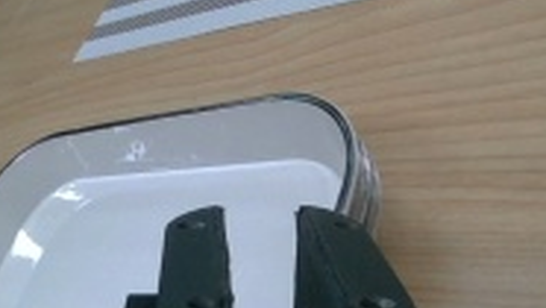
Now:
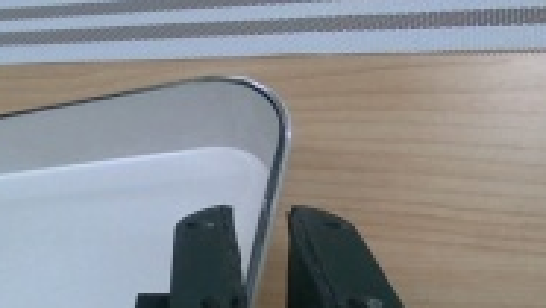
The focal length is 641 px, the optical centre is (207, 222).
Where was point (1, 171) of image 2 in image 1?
[184, 162]
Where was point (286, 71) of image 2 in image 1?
out of view
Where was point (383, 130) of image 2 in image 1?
out of view
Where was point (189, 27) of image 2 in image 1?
out of view
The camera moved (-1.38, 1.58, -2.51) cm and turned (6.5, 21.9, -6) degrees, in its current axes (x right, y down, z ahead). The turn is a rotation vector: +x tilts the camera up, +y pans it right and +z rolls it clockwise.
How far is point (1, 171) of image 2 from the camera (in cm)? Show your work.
In image 1: (184, 162)
Lens distortion: small
Corrected for the turn = (184, 162) rotated by (-6.5, -21.9, 6) degrees = (-74, 218)
Disparity in x = -74 - 1 = -75 px
Pixels from centre = -74 - 207 = -281 px
Depth = (focal length × move right - pixels from centre × move ahead) / disparity = (641 × (-1.38) - (-281) × (-2.51)) / (-75) = (-884.58 - 705.31) / (-75) = -1589.89 / (-75) = 21.2 cm
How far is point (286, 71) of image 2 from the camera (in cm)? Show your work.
In image 1: out of view, so can't triangulate
Depth ≈ 23.6 cm
